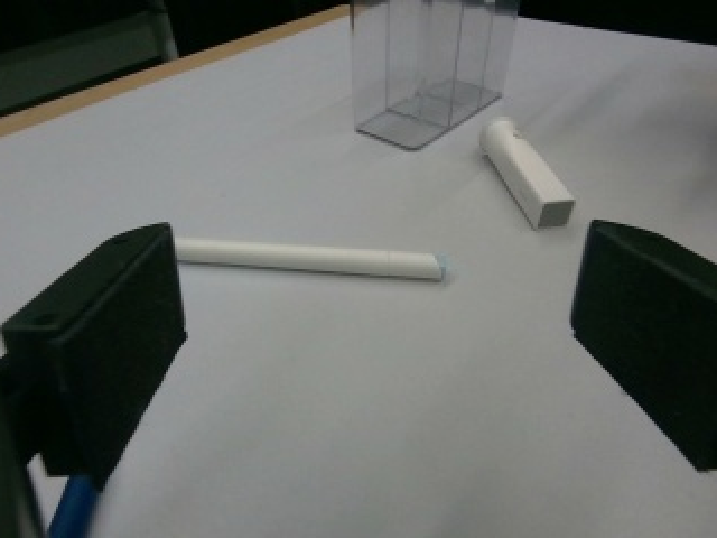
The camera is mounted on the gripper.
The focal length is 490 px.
> What depth would a depth sensor at the camera report for point column 256, row 288? [metres] Leave out the unit.
0.247
> Report the point-to-point distance between point column 243, row 314 and point column 198, row 182. [metres] Leave out the unit.
0.131
> distance from point column 395, row 272 to point column 256, row 288? [metres] Leave out the unit.
0.071
> What's the distance to point column 258, row 393 from the camera position? [metres] Leave out the unit.
0.200
> Guess how far point column 243, row 314 is from the lens. [metres] Leave out the unit.
0.233
> Between point column 487, row 355 and point column 258, row 393, what's the distance? [metres] Leave out the unit.
0.099
> Point column 294, row 449 vs point column 198, row 182: is the first one farther from the camera?
no
